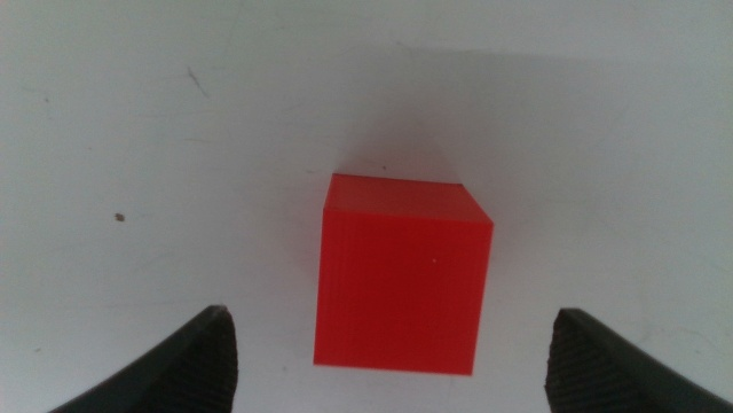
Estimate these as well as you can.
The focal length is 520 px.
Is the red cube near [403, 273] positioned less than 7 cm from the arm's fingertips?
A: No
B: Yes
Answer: B
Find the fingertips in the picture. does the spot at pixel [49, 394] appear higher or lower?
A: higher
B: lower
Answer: B
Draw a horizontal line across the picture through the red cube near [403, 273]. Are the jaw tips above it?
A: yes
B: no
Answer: B
